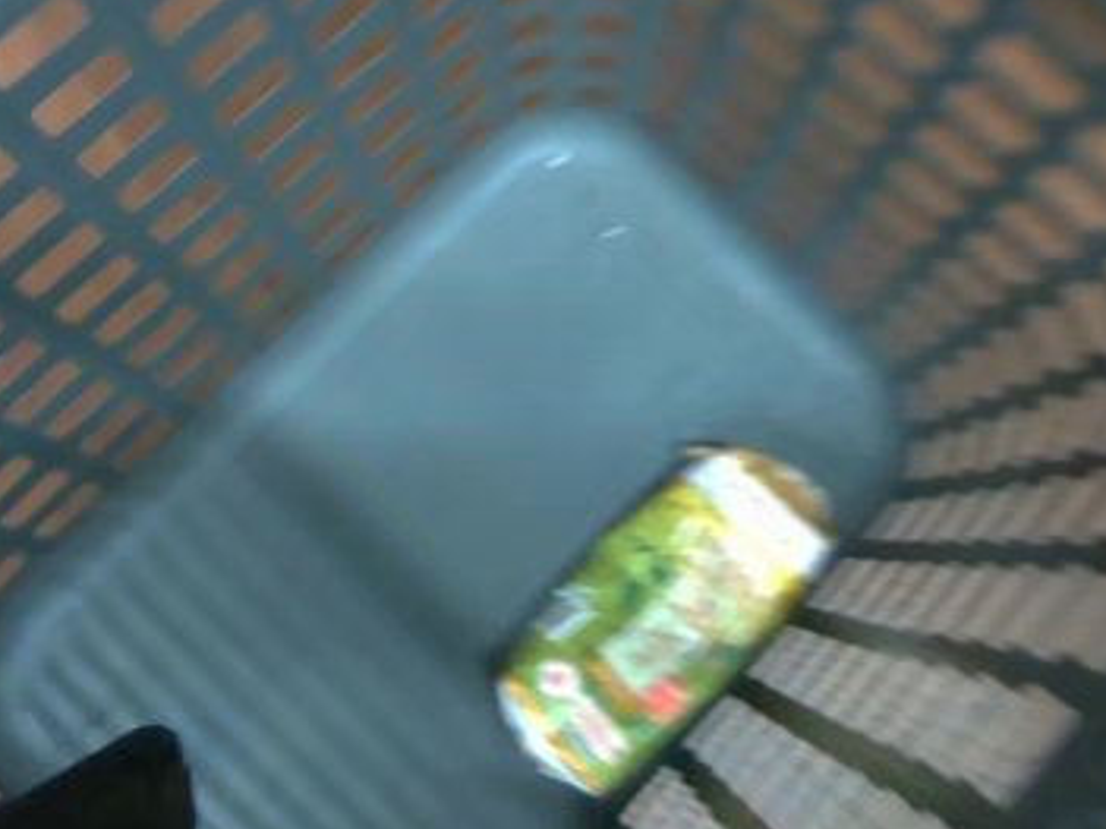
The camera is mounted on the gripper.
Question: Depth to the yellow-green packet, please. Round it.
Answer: The camera is separated from the yellow-green packet by 40 centimetres.

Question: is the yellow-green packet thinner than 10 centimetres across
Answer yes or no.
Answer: Yes

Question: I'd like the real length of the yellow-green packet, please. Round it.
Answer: Based on the photo, the length of the yellow-green packet is estimated at 15 centimetres.

